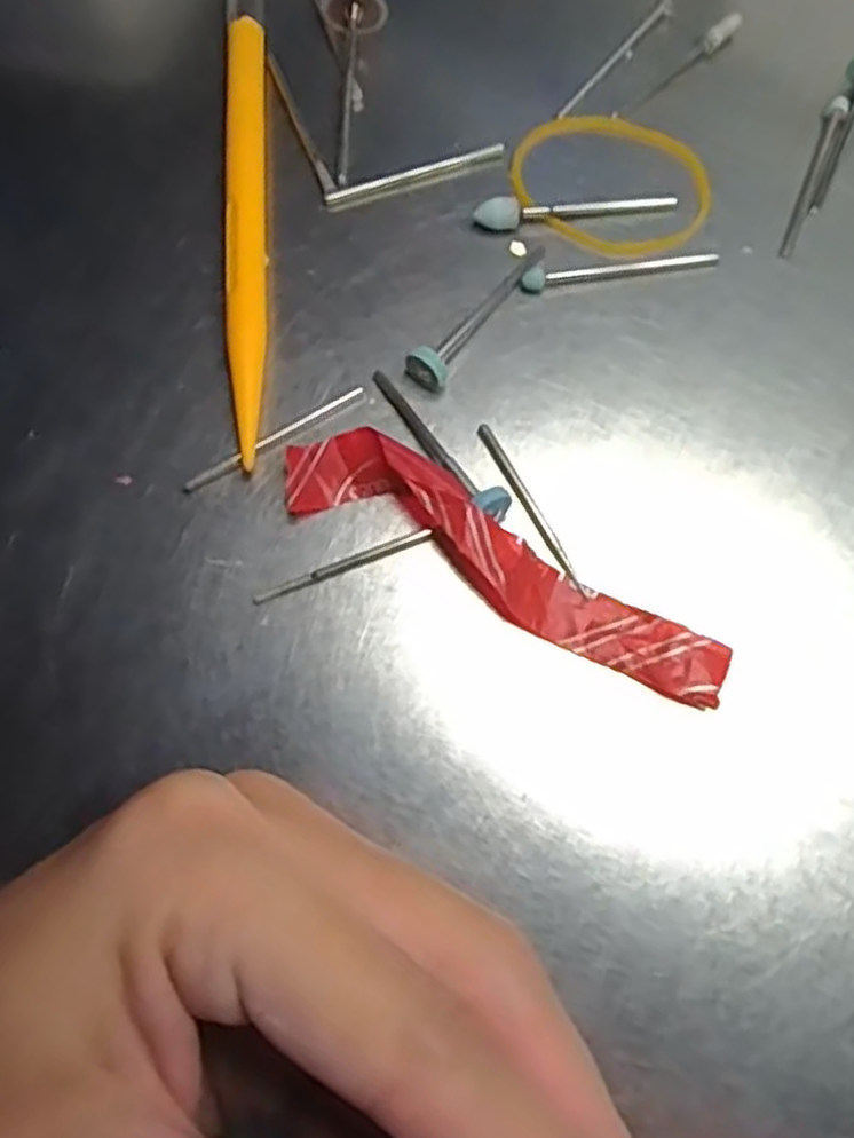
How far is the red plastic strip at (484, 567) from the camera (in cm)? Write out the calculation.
Opposite edges: (285, 450), (729, 668)
True size ≈ 9.9 cm
Apparent size = √((729 - 285)² + (668 - 450)²) = 495 px
Focal length ≈ 880 px
Depth = focal length × true size / apparent size = 880 × 9.9 / 495 = 17.6 cm
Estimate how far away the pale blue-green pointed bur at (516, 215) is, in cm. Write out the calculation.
Opposite edges: (474, 209), (675, 208)
True size ≈ 4.6 cm
Apparent size = √((675 - 474)² + (209 - 208)²) = 201 px
Depth = focal length × true size / apparent size = 880 × 4.6 / 201 = 20.1 cm
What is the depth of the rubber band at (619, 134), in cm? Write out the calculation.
Opposite edges: (511, 153), (707, 219)
True size ≈ 4.8 cm
Apparent size = √((707 - 511)² + (219 - 153)²) = 207 px
Depth = focal length × true size / apparent size = 880 × 4.8 / 207 = 20.4 cm
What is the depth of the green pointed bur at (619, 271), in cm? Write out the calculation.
Opposite edges: (519, 285), (718, 254)
True size ≈ 4.5 cm
Apparent size = √((718 - 519)² + (285 - 254)²) = 201 px
Depth = focal length × true size / apparent size = 880 × 4.5 / 201 = 19.7 cm
